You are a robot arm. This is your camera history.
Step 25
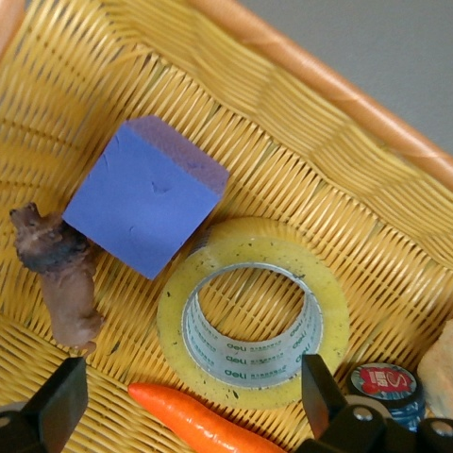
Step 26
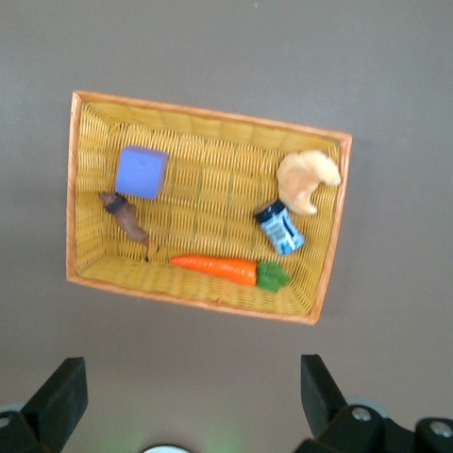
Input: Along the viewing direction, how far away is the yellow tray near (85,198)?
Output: 54.4cm
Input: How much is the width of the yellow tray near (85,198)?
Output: 38.9cm
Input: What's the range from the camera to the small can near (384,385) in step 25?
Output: 23.2cm
